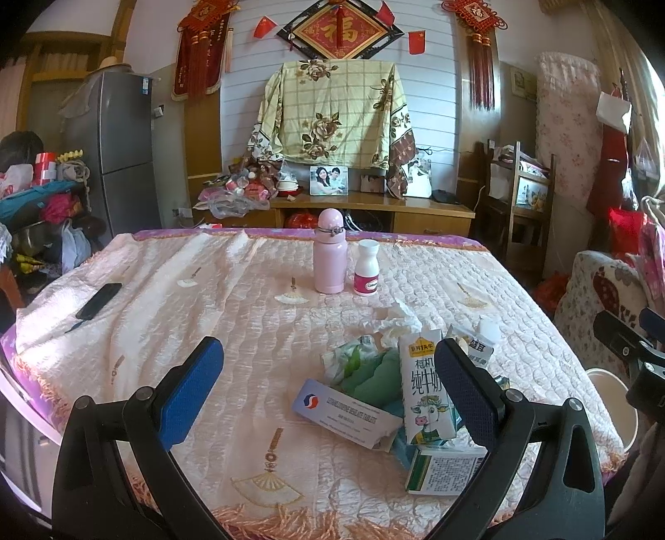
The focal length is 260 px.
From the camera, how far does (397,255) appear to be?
2.294 ft

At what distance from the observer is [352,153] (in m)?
1.560

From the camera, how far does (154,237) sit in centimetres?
85.2

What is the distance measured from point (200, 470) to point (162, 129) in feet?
7.869

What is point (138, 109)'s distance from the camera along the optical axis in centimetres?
114.5

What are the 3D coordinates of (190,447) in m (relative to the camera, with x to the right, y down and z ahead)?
(-0.162, 0.208, 0.214)

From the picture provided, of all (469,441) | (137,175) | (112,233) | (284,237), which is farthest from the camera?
(137,175)

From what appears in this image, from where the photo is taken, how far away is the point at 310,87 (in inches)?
52.89

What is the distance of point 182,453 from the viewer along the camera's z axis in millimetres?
204

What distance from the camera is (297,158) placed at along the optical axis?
5.274ft

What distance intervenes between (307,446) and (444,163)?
1.905 meters

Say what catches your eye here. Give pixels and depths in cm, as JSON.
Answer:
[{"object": "upright milk carton", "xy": [424, 395], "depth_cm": 21.0}, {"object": "white pill bottle", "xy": [367, 274], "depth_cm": 49.6}, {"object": "green-white box", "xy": [442, 467], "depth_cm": 17.1}, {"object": "cabinet", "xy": [374, 207], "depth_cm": 150.9}, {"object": "pink bottle", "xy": [330, 252], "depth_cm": 48.2}, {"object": "quilted table", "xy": [207, 300], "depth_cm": 48.9}]

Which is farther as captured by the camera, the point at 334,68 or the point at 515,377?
the point at 334,68

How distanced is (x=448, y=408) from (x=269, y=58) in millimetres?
2100

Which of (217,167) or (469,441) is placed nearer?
(469,441)

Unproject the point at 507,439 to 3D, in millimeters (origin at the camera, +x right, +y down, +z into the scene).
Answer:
(47, 44, 43)

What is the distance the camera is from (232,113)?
154.8 cm

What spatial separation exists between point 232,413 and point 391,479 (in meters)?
0.205
